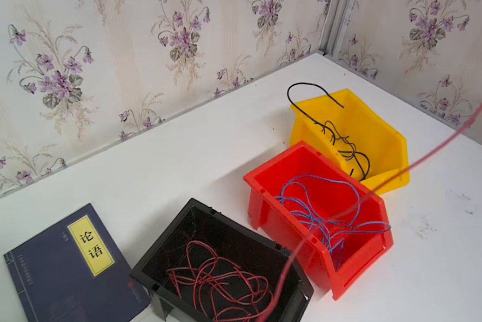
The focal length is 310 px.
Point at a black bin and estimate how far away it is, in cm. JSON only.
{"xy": [199, 223], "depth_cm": 41.4}
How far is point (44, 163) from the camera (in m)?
0.544
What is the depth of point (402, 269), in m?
0.433
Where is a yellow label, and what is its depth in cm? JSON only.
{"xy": [87, 238], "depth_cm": 44.0}
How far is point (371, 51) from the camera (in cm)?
77.3
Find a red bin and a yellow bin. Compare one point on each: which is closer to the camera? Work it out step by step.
Red bin: at (332, 198), depth ≈ 45.7 cm
Yellow bin: at (378, 141), depth ≈ 51.1 cm
Depths: 45.7 < 51.1
Closer: red bin
